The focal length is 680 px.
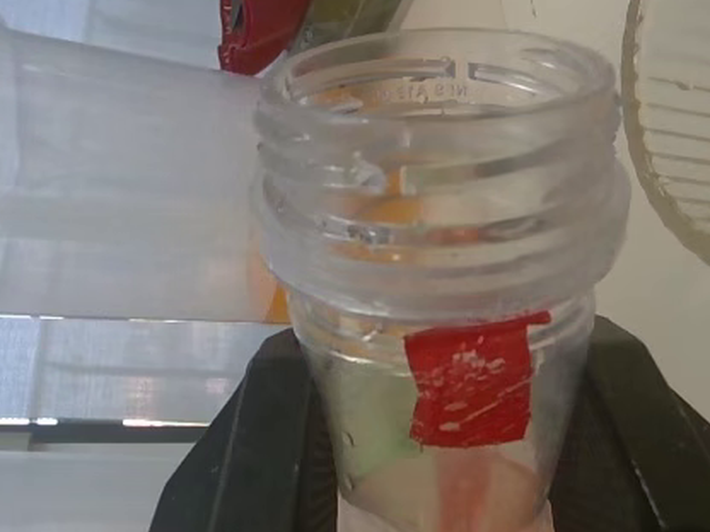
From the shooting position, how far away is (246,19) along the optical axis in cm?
44.9

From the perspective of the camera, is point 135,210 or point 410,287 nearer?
point 410,287

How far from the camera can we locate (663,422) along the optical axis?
2.55 inches

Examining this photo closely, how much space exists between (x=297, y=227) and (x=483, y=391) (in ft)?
0.079

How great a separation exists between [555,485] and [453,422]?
2.1 centimetres

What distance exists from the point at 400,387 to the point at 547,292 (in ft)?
0.056

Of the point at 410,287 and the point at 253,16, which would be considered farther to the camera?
the point at 253,16

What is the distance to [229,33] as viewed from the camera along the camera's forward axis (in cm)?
55.7

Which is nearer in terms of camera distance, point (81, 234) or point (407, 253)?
point (407, 253)

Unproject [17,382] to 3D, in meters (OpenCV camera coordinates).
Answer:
(-0.362, 0.126, 0.732)

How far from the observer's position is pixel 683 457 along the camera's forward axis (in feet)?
0.200

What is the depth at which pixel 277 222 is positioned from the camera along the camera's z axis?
0.225 ft

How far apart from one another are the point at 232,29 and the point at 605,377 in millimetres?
530

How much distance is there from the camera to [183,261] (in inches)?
15.17

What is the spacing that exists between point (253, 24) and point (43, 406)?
0.472 metres

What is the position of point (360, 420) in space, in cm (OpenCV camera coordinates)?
(0.1, 1.6, 7.1)

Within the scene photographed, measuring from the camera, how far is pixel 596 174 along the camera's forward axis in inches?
2.52

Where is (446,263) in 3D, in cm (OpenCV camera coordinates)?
(0.8, 0.0, 6.2)

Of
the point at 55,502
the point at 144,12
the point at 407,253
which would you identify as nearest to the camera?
the point at 407,253

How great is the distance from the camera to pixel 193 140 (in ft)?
1.264

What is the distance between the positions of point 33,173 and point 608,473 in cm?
35.0

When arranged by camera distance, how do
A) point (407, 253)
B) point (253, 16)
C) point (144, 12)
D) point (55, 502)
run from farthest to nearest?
point (144, 12) → point (253, 16) → point (55, 502) → point (407, 253)

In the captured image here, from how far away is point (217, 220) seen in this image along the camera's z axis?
385 millimetres
